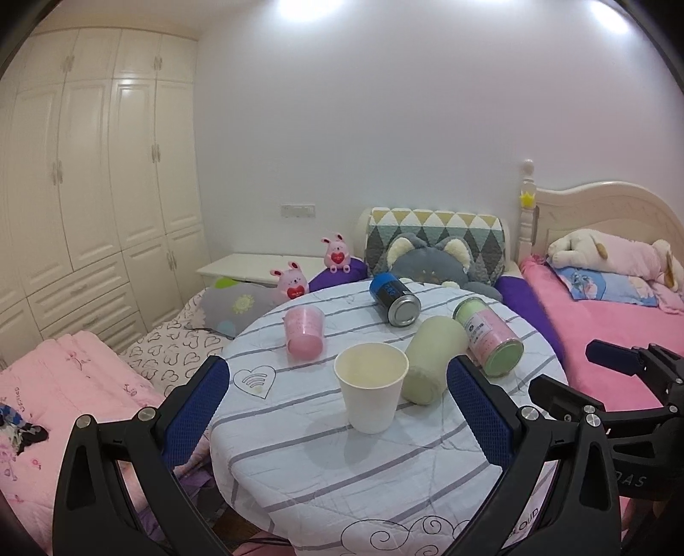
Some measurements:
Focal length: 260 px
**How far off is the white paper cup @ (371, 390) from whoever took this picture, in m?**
0.214m

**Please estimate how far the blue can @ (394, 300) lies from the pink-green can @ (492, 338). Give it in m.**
0.180m

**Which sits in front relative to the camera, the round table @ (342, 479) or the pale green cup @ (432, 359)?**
The round table

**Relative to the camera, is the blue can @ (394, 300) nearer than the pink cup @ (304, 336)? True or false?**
False

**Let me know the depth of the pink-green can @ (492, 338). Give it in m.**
0.300m

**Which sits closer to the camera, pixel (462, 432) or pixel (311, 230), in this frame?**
Pixel (462, 432)

